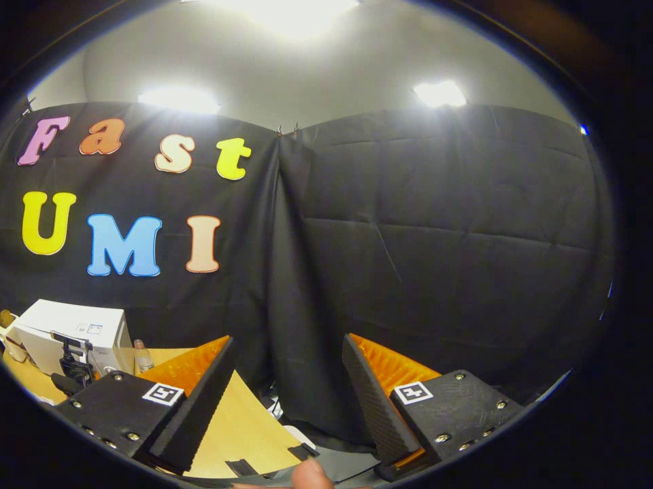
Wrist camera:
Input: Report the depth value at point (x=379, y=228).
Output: Point (x=379, y=228) sits about 717 mm away.
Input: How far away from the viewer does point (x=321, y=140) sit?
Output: Looks like 986 mm.
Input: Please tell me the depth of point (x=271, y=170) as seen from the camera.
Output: It's 1154 mm away.
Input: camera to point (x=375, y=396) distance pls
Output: Point (x=375, y=396) sits about 77 mm away.
